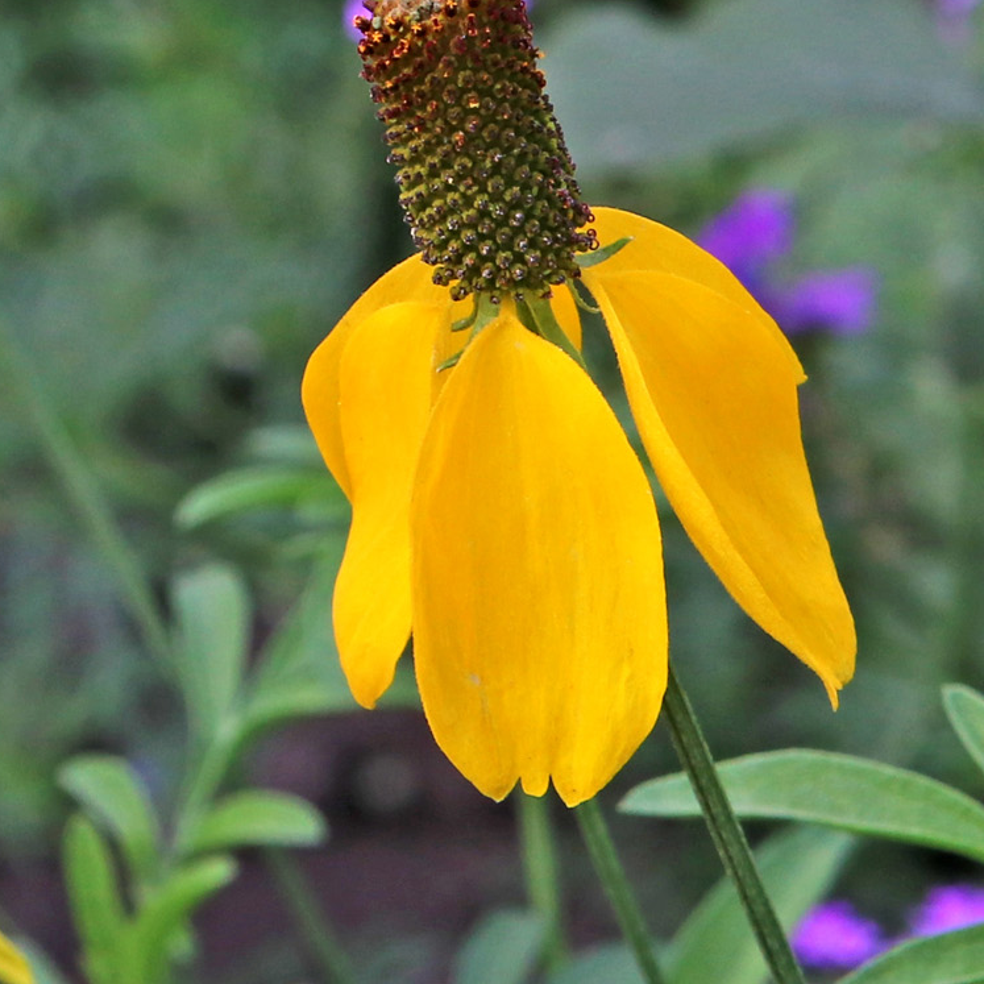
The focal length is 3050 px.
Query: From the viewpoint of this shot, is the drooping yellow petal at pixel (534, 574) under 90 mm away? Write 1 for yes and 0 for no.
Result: 0
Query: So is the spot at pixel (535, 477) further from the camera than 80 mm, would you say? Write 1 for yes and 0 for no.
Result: 1
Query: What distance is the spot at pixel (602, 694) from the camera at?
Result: approximately 185 mm
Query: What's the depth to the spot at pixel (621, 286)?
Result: approximately 195 mm
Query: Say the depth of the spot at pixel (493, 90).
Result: approximately 198 mm
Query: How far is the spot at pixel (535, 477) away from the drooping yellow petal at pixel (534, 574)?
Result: approximately 6 mm
